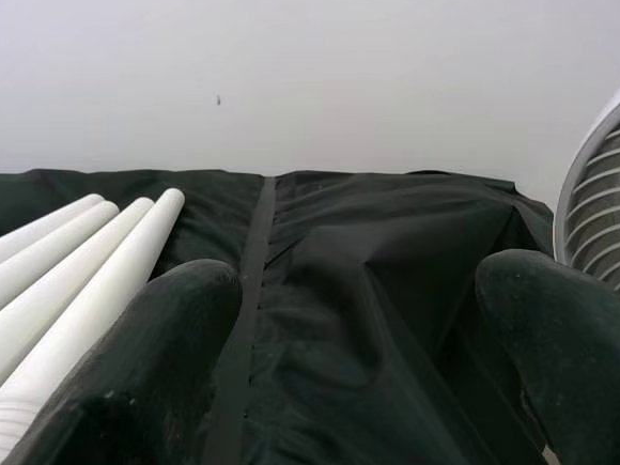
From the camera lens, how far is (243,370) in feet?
0.78

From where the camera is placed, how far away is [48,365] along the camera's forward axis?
7.31 inches

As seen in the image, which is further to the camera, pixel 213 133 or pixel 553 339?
pixel 213 133

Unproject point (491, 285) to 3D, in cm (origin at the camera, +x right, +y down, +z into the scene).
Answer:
(3.9, 1.2, 9.3)

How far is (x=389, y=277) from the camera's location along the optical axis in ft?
0.77

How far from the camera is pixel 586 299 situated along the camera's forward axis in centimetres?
7.0

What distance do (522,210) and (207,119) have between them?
0.44 metres

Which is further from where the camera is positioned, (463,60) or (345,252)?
(463,60)

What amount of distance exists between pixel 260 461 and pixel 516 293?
145 millimetres

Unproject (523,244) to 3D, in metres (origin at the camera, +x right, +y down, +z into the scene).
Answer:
(0.168, 0.009, 0.334)

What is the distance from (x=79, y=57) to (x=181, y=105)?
139 mm

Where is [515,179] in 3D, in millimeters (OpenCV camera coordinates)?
(328, -86, 675)

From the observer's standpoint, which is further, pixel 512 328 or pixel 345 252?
pixel 345 252

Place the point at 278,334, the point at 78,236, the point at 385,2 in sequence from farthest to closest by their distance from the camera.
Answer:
the point at 385,2 → the point at 78,236 → the point at 278,334

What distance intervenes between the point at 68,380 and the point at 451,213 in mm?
302

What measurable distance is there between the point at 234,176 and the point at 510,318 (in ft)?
1.71

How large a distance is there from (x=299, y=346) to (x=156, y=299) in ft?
0.57

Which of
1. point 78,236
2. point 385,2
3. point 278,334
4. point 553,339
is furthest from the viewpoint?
point 385,2

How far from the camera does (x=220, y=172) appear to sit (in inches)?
23.35

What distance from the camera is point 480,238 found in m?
0.31

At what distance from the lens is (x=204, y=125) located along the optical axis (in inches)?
24.29

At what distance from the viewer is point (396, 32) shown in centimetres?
58.5

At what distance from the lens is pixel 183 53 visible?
1.904 ft
